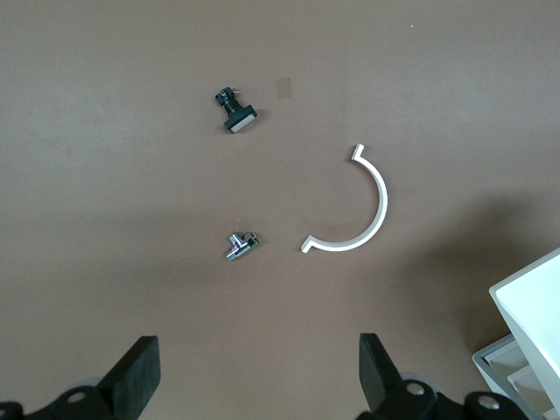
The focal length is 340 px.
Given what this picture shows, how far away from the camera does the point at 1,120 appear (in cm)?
54.1

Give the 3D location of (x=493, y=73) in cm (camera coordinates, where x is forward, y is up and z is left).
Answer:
(51.9, 21.8, -32.6)

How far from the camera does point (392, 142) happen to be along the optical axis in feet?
1.770

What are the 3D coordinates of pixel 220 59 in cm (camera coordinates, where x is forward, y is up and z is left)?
(52.1, 23.9, 9.7)

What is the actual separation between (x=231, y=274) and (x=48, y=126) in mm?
381

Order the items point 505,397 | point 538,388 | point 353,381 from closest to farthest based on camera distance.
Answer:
point 505,397
point 538,388
point 353,381

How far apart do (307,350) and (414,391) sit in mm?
536

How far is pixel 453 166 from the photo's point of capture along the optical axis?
1.788ft

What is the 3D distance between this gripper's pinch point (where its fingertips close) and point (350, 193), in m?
0.419

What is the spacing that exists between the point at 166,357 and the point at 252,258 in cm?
24.5

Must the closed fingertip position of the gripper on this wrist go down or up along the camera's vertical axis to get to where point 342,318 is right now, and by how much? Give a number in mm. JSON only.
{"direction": "down", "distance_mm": 120}

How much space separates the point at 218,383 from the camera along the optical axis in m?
0.617

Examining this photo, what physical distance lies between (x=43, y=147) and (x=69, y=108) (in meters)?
0.079

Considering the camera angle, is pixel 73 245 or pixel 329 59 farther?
pixel 73 245

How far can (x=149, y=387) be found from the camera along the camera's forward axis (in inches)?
5.36

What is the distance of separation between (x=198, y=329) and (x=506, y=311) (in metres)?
0.468

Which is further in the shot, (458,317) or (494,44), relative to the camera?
(458,317)

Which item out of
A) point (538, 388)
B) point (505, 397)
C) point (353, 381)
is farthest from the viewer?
point (353, 381)

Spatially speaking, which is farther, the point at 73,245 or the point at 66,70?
the point at 73,245

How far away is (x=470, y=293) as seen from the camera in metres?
0.582

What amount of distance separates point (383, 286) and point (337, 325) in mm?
107

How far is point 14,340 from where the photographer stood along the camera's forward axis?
606 millimetres

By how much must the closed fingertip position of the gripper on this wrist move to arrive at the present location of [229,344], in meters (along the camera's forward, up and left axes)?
(0.439, -0.171, 0.085)

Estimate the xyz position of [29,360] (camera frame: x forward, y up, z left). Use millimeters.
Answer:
(612, -266, 461)

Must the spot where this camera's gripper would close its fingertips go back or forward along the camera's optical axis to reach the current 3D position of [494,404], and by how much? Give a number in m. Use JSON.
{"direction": "back", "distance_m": 0.072}

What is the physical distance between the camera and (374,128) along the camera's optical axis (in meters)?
0.536

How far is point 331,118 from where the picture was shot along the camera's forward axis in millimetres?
534
